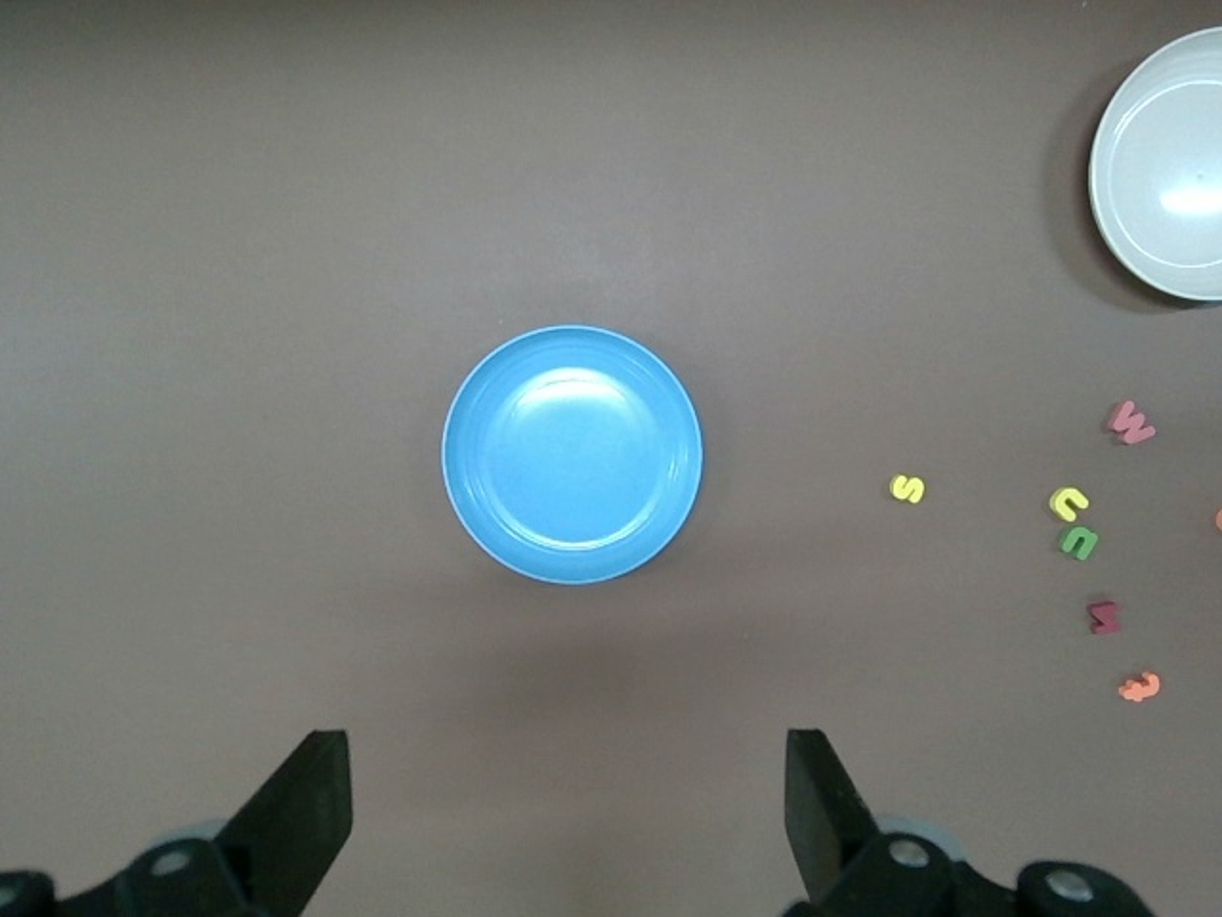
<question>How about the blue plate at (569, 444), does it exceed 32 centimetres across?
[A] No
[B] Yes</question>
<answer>[A] No</answer>
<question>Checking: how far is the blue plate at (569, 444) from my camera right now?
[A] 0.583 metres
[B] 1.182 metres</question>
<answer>[A] 0.583 metres</answer>
